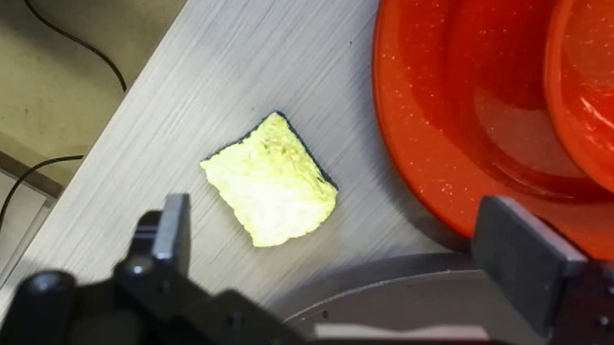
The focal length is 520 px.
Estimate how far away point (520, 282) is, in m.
0.137
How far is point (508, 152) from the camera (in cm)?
28.1
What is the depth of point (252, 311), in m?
0.096
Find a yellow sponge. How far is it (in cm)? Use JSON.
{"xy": [267, 177], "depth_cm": 27.7}
